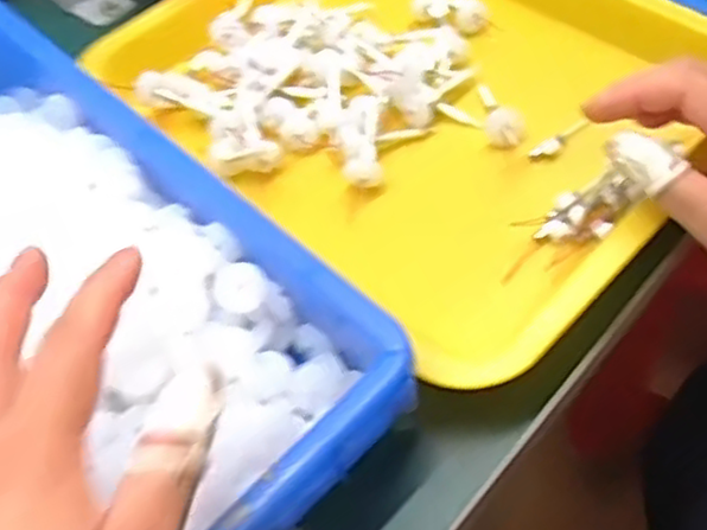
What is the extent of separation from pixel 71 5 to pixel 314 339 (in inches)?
13.78

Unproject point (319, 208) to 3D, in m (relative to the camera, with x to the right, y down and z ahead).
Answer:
(-0.017, -0.030, 0.431)

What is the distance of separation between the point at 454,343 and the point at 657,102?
13.8 centimetres

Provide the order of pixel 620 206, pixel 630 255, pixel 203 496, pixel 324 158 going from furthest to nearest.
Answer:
1. pixel 324 158
2. pixel 620 206
3. pixel 630 255
4. pixel 203 496

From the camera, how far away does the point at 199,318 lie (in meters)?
0.359

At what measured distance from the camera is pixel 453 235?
406mm

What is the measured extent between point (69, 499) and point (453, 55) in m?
0.326

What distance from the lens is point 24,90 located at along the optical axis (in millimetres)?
495

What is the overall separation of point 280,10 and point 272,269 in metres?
0.199

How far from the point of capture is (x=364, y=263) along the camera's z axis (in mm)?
409

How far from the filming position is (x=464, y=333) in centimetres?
36.3

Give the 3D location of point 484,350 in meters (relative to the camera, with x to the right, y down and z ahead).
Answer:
(0.057, 0.037, 0.350)

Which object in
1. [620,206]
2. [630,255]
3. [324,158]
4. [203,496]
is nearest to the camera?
[203,496]

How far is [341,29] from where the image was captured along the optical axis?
0.475m

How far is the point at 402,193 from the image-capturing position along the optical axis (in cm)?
42.5

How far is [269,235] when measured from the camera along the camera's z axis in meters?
0.360

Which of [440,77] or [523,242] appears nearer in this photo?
[523,242]

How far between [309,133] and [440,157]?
0.244 ft

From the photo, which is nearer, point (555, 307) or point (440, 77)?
point (555, 307)

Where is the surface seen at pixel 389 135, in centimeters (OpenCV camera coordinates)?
(2.0, -7.2, 44.6)

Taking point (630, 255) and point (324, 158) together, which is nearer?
point (630, 255)

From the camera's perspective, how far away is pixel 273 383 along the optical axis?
0.345 m

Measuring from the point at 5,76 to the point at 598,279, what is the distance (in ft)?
1.197
